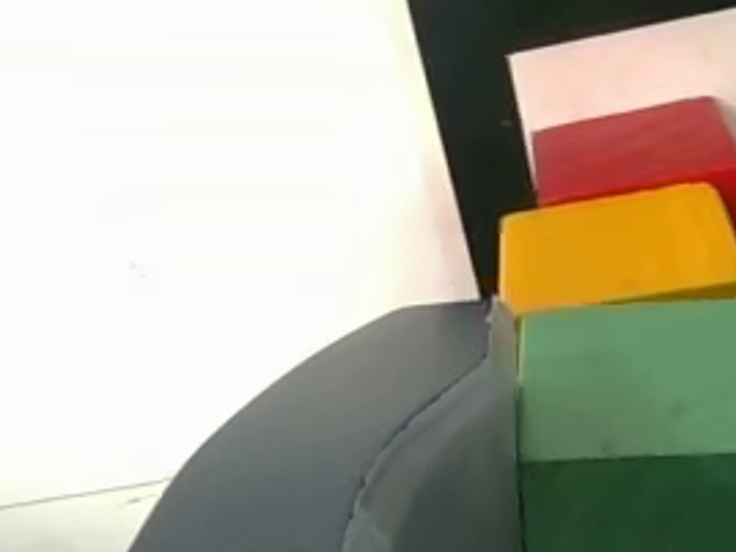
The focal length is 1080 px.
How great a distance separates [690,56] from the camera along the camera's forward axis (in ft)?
0.74

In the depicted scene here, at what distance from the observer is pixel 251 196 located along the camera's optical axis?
0.825 ft

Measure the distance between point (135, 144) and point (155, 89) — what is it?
0.01 m

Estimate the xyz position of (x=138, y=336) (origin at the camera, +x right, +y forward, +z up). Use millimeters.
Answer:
(-55, 272, -15)

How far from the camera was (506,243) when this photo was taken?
0.20 m

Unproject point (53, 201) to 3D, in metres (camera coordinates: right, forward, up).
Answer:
(-0.070, 0.258, 0.016)

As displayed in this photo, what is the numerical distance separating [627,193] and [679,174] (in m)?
0.01

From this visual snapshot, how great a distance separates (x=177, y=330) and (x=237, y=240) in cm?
3.0

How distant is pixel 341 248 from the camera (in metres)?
0.26

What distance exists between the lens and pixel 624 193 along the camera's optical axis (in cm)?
20.0

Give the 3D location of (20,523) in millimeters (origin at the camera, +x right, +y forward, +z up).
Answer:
(-96, 304, -69)

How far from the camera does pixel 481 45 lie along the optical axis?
9.06 inches

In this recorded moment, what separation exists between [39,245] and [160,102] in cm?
4.8

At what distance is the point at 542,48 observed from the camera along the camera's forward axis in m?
0.23

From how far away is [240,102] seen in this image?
242mm

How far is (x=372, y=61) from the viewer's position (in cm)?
23.4
